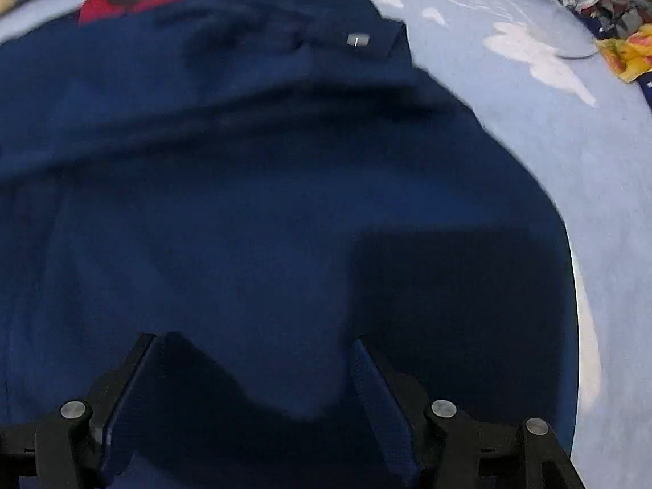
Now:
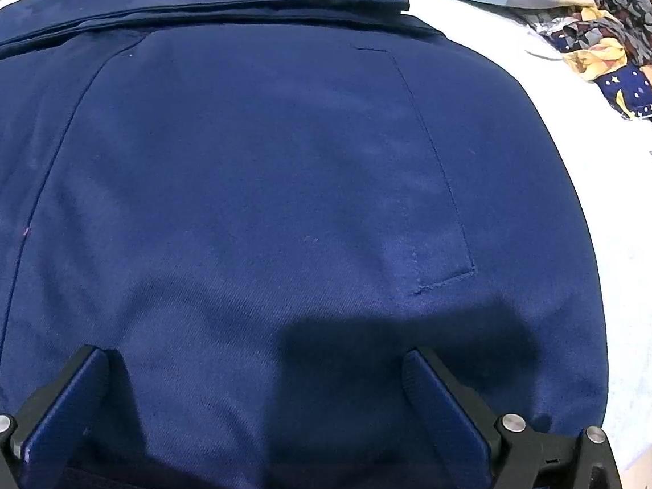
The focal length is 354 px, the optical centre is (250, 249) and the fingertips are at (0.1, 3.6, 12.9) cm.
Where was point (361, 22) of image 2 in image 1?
[344, 114]
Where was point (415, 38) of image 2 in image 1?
[415, 122]
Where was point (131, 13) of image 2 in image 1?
[49, 141]
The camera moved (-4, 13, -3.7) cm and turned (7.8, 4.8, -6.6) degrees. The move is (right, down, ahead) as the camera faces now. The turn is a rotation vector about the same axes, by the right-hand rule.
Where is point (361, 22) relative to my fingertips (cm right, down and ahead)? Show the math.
Match in image 1: (344, 114)
Lens distortion: too large to triangulate
Estimated depth ≈ 21.4 cm
Right of the camera ≈ 8.2 cm
Down from the camera ≈ -16.9 cm
From the fingertips = (right, down, depth) − fingertips = (8.2, -16.9, 21.4) − (0.1, 3.6, 12.9) = (8.1, -20.5, 8.5) cm
Would closing now pinch that exact spot? no
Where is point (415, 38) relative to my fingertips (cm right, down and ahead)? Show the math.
Match in image 1: (415, 122)
Lens distortion: too large to triangulate
Estimated depth ≈ 21.4 cm
Right of the camera ≈ 12.7 cm
Down from the camera ≈ -16.3 cm
From the fingertips = (right, down, depth) − fingertips = (12.7, -16.3, 21.4) − (0.1, 3.6, 12.9) = (12.6, -19.9, 8.5) cm
Would closing now pinch that exact spot? no
